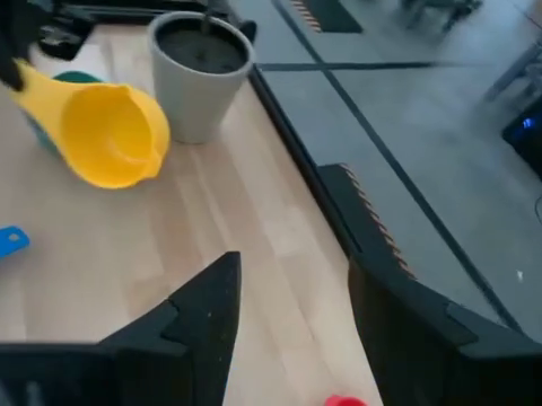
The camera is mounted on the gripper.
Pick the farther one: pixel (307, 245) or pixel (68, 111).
pixel (307, 245)
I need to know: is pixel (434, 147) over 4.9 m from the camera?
No
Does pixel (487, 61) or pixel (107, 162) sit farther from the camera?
pixel (487, 61)
